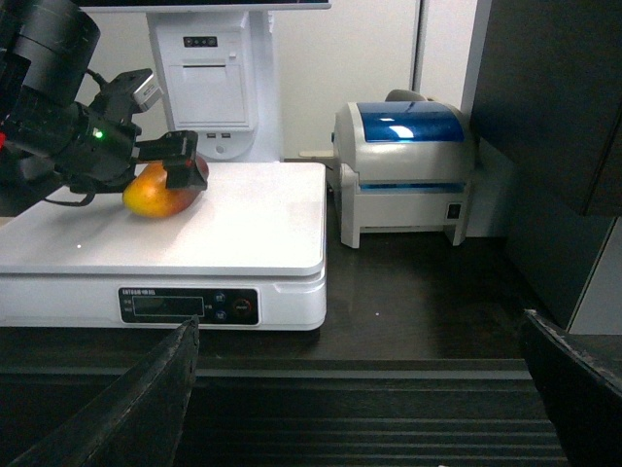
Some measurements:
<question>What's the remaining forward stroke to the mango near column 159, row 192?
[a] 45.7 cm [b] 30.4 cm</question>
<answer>b</answer>
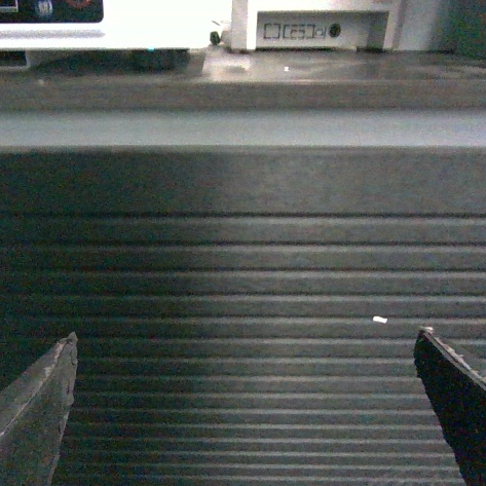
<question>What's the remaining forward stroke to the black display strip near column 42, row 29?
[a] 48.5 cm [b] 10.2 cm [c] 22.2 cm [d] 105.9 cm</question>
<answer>c</answer>
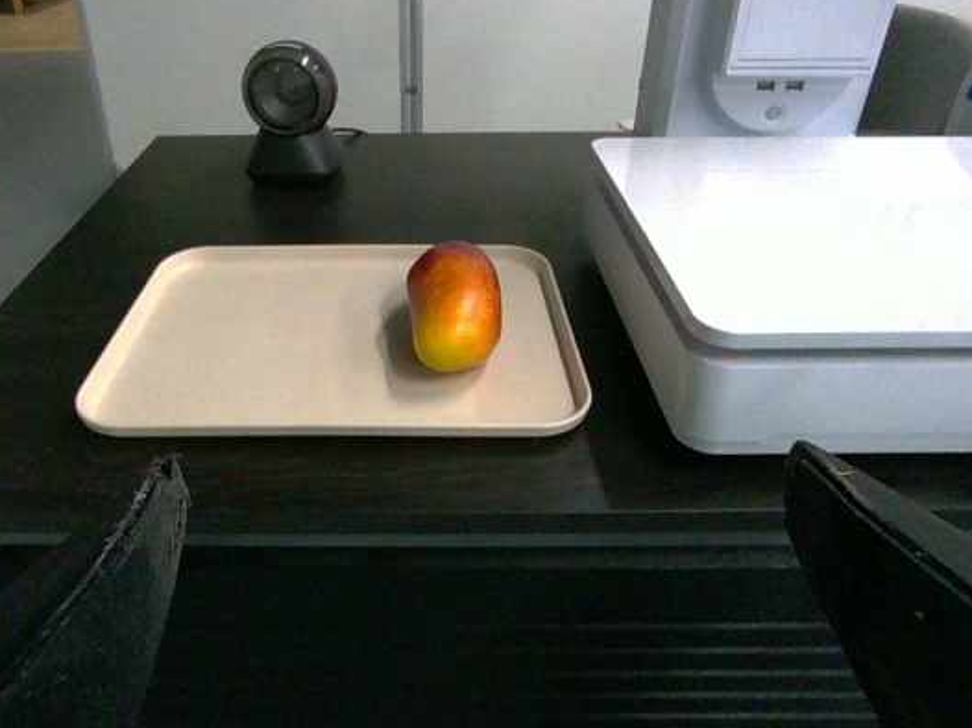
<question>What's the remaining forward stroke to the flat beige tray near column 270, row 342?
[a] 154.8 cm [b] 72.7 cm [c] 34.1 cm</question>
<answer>c</answer>
